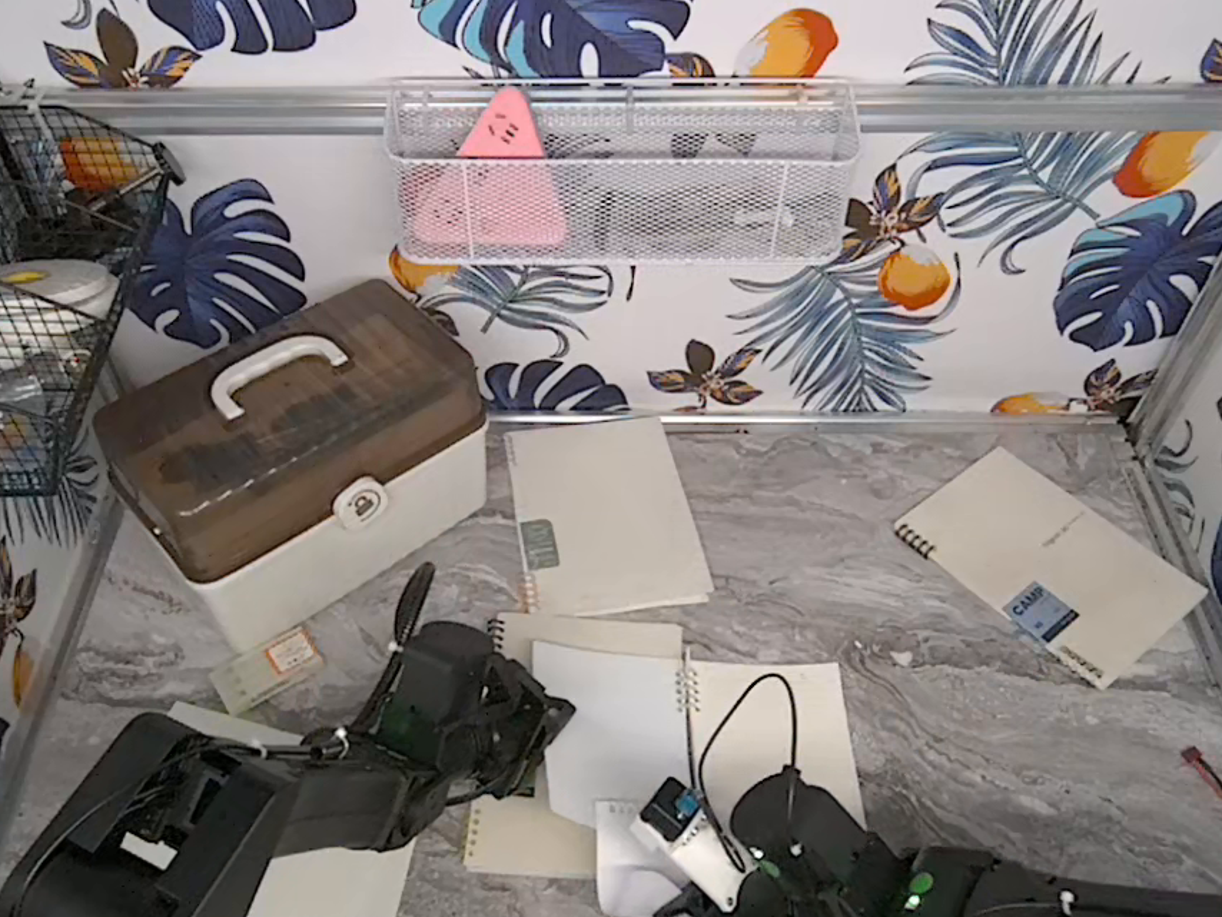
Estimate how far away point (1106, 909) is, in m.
0.55
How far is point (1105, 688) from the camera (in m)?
1.02
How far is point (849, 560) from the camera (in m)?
1.12
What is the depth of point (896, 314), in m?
1.16
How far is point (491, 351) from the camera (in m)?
1.20
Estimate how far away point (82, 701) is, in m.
1.01
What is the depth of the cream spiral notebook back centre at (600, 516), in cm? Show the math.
Actual span ≈ 19.1 cm
Endpoints: (512, 522), (689, 511)
Apparent span = √((689 − 512)² + (522 − 511)²) = 177 px
Focal length ≈ 1070 px
Depth = focal length × actual span ÷ apparent span = 1070 × 19.1 ÷ 177 = 115.5 cm
